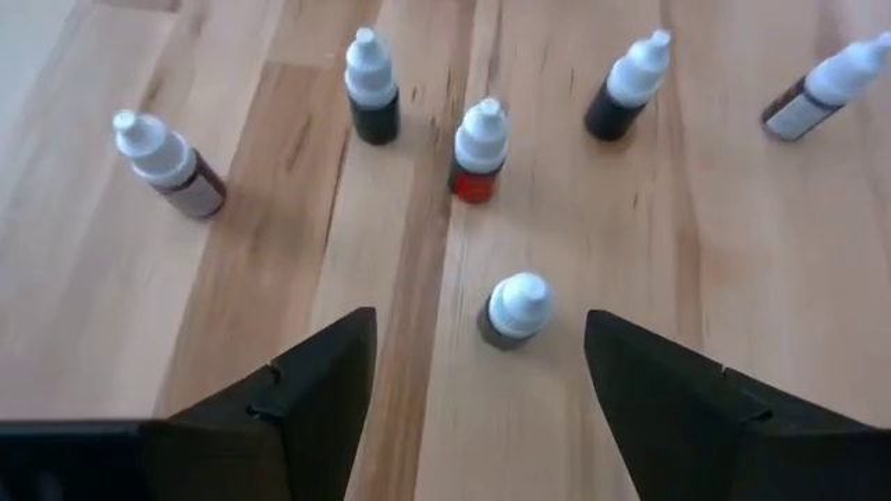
would 3.1 cm of forward travel leave the gripper short of the small white-capped bottle seen at 515,309
Return a boolean.
false
How far left/right must the TCP travel to sit in line with the small white-capped bottle seen at 515,309? I need it in centimetres.
0.8 cm right
